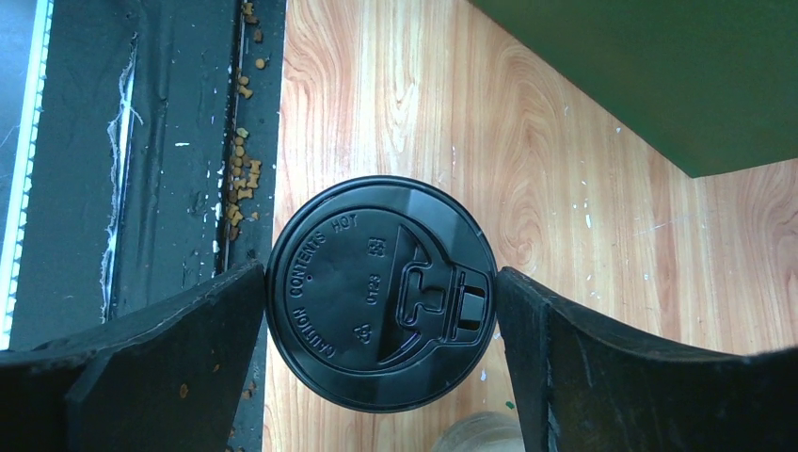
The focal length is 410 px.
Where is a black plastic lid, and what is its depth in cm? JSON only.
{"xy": [380, 272], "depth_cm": 14.2}
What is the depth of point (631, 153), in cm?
28.4
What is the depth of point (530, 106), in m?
0.283
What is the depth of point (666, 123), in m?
0.255
